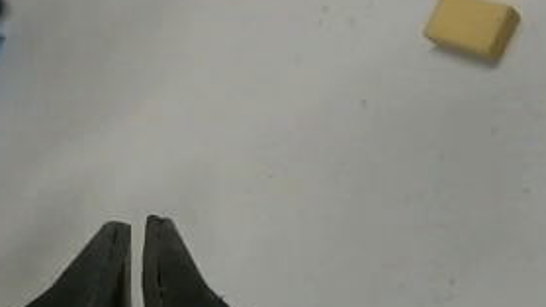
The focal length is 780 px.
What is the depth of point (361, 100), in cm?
36.4
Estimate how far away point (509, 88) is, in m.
0.316
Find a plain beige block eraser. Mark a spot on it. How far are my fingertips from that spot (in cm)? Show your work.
Where the fingertips would meet: pixel (139, 236), depth: about 14.9 cm
Plain beige block eraser: pixel (468, 24), depth: about 32.2 cm
Forward = object depth - fingertip depth = 32.2 - 14.9 = 17.3 cm
Right of the fingertips: about 13.1 cm
Down from the fingertips: about -6.6 cm
Total distance = sqrt(forward^2 + right^2 + down^2) = sqrt(17.3^2 + 13.1^2 + (-6.6)^2) = 22.7 cm
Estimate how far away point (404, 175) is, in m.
0.339
